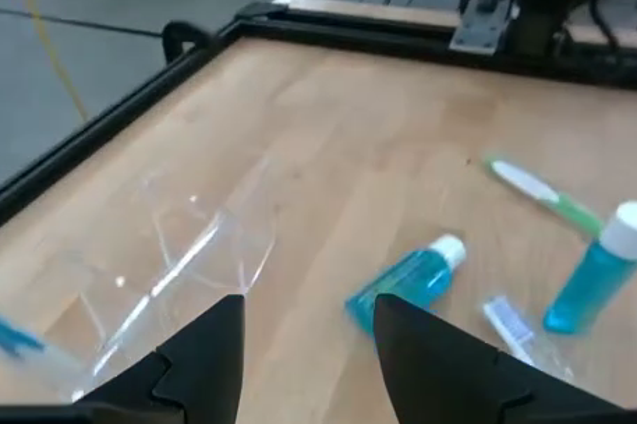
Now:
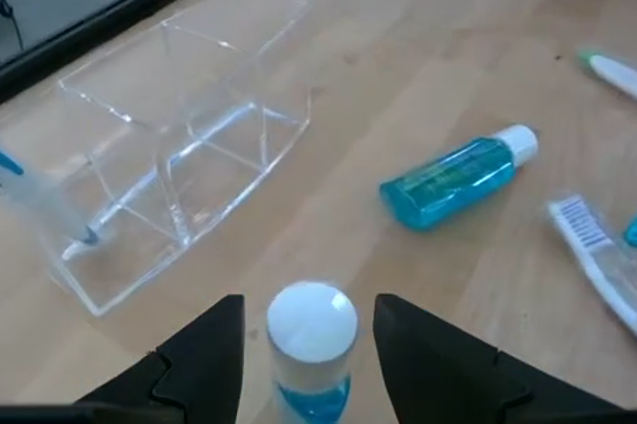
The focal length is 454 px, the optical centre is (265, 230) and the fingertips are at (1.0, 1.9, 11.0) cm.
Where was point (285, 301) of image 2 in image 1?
out of view
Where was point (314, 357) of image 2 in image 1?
out of view
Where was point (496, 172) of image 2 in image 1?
[437, 278]
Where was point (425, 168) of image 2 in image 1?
[380, 280]
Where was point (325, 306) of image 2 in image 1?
out of view
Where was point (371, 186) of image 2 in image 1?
[335, 300]
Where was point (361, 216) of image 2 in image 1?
[332, 330]
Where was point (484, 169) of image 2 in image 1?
[427, 277]
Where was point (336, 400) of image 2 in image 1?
out of view
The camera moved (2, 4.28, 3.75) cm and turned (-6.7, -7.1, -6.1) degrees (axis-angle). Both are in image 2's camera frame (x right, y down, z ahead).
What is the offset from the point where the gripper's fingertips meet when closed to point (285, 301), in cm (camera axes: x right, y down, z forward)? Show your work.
Match in image 1: out of view, so can't triangulate
Depth by eye: about 11.1 cm
Right of the camera = (x - centre x) * depth / focal length = (285 - 265) * 11.1 / 454 = 0.5 cm
Down from the camera = (y - centre y) * depth / focal length = (301 - 230) * 11.1 / 454 = 1.7 cm
Offset = (right, down, depth) - fingertips = (0.5, 1.7, 11.1) - (1.0, 1.9, 11.0) = (-0.5, -0.2, 0.1) cm
Between the fingers? yes
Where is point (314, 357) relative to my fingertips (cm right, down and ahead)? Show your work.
Match in image 1: out of view, so can't triangulate
Depth by eye: about 10.3 cm
Right of the camera = (x - centre x) * depth / focal length = (314 - 265) * 10.3 / 454 = 1.1 cm
Down from the camera = (y - centre y) * depth / focal length = (357 - 230) * 10.3 / 454 = 2.9 cm
Offset = (right, down, depth) - fingertips = (1.1, 2.9, 10.3) - (1.0, 1.9, 11.0) = (0.1, 1.0, -0.7) cm
Between the fingers? yes
